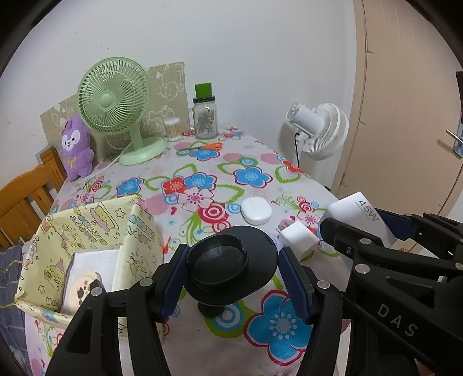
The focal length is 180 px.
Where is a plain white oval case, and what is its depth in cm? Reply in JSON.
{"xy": [256, 210], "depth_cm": 27.9}
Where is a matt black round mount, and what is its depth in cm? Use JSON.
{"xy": [229, 266], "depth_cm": 11.3}
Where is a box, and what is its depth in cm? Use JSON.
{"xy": [87, 231], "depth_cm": 19.2}
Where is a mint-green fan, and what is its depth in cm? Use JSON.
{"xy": [116, 98], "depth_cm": 29.6}
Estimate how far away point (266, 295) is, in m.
0.19
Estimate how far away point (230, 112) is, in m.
0.67
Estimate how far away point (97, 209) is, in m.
0.18
